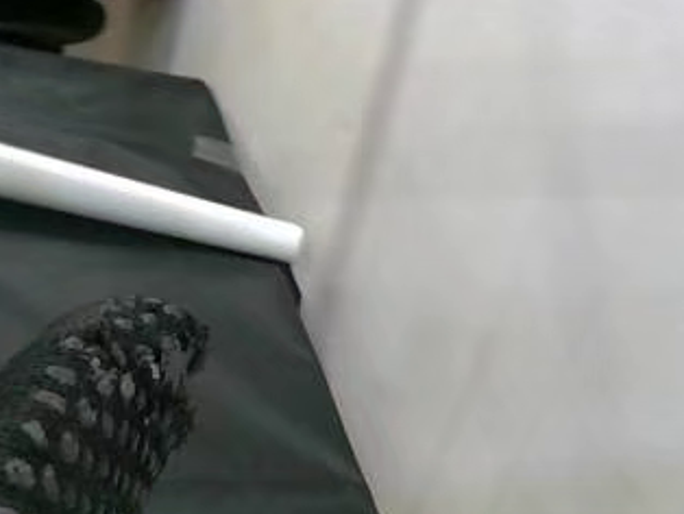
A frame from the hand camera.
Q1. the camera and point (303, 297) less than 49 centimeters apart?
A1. No.

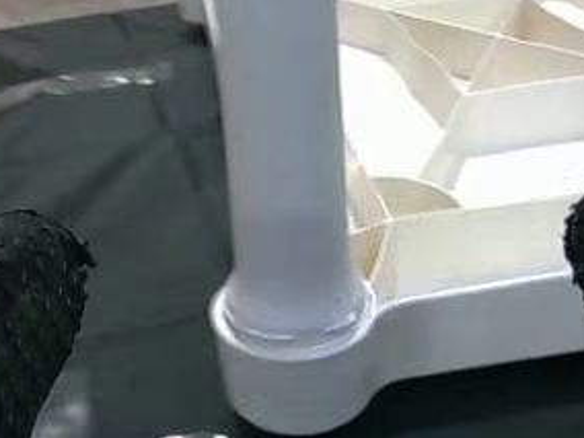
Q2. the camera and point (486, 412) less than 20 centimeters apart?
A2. No.

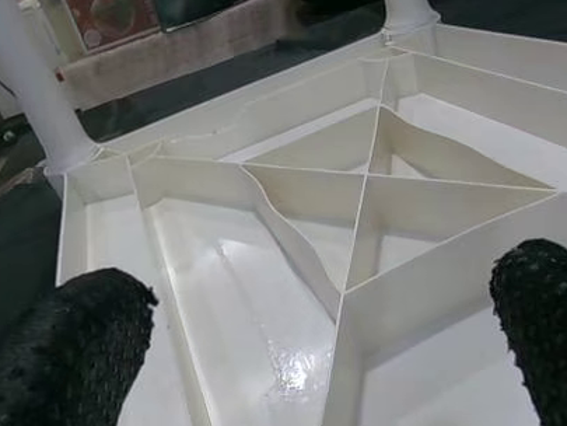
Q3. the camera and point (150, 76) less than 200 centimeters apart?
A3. Yes.

